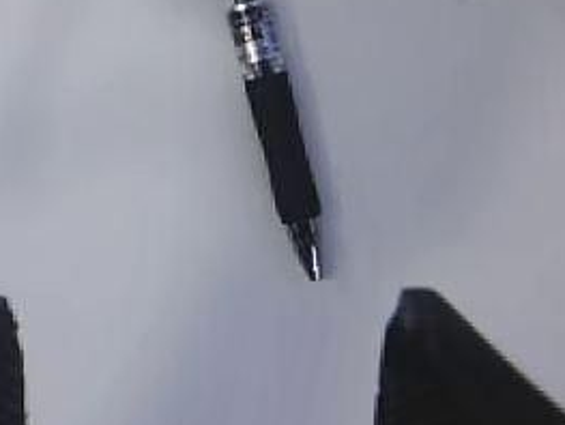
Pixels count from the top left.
How far away from the viewer does the spot at (527, 71) sit? In inches, please. Format: JSON
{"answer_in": 10.8}

How far away from the viewer does the spot at (183, 361) sit? In inches, please. Format: JSON
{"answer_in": 11.2}

How far away from the viewer does the spot at (59, 114) sit? In inches, please. Format: JSON
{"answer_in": 11.0}

How far away from the viewer does the spot at (24, 116) sit? In inches, please. Format: JSON
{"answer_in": 11.0}

How far away from the viewer does the spot at (381, 325) sit? In inches, please. Format: JSON
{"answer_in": 11.1}

How far away from the viewer does the spot at (97, 97) sit? In inches, please. Format: JSON
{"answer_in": 10.9}

